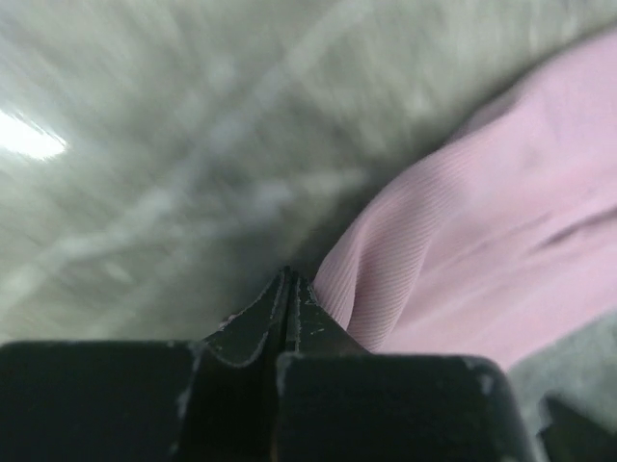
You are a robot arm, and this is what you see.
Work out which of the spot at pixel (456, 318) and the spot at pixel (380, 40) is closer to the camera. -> spot at pixel (380, 40)
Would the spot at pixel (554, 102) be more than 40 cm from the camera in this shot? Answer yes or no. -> no
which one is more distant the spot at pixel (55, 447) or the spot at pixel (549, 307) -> spot at pixel (549, 307)
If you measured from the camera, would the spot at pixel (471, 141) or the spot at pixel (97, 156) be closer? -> spot at pixel (97, 156)
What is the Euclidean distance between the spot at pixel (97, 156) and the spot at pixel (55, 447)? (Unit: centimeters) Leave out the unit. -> 9.7
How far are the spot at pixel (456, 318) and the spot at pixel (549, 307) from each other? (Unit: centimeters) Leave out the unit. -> 7.5
